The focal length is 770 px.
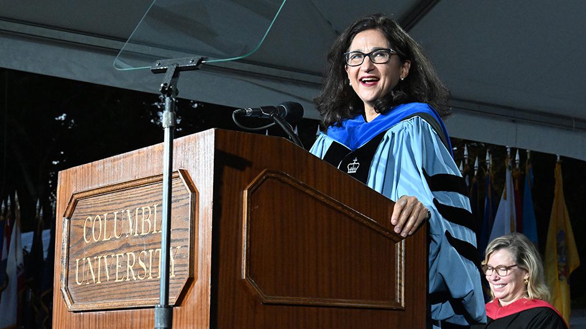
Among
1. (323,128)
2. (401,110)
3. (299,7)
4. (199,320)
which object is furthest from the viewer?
(299,7)

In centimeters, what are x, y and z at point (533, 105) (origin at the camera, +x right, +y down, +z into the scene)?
(180, -44, 574)

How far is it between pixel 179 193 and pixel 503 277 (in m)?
4.02

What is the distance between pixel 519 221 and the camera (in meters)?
6.93

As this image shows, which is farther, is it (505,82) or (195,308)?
(505,82)

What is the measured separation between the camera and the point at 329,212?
174cm

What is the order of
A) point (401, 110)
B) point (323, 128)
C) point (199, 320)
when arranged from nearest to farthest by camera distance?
point (199, 320) < point (401, 110) < point (323, 128)

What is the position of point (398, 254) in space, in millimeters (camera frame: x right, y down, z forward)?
(259, 220, 1885)

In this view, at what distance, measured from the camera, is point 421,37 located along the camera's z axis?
5.00m

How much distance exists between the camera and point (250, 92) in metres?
5.26

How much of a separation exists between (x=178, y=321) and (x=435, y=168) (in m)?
1.07

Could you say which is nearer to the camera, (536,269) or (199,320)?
(199,320)

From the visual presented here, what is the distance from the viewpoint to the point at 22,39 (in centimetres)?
460

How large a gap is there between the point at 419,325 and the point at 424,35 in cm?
335

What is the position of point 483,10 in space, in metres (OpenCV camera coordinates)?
(1.15, -0.93, 4.62)

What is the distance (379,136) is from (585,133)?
155 inches

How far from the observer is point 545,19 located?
4617 millimetres

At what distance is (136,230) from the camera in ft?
5.67

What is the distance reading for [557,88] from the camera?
541 cm

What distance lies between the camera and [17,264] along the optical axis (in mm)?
7762

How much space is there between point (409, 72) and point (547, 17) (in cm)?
224

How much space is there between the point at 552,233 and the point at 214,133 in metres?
6.04

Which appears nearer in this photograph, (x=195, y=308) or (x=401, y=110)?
(x=195, y=308)
